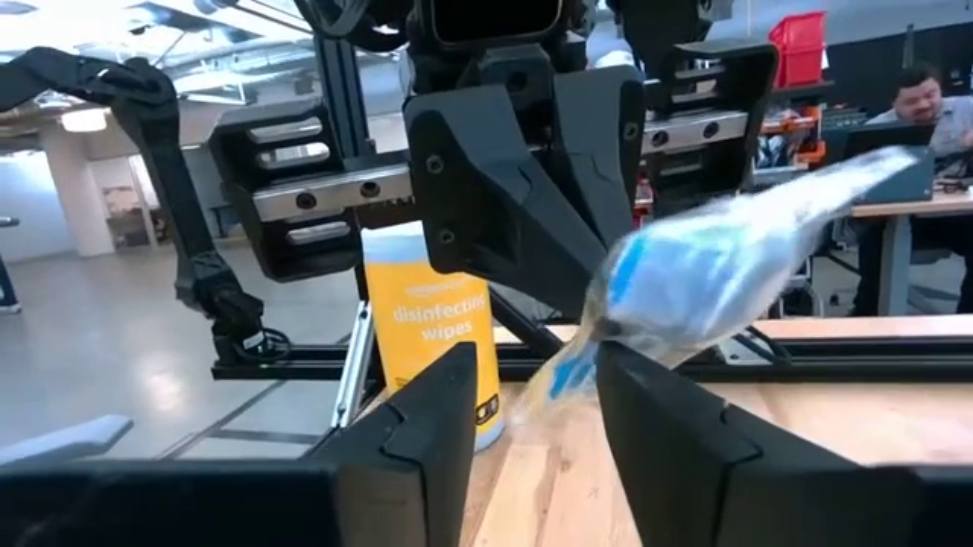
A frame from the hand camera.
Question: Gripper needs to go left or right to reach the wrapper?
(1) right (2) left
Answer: 1

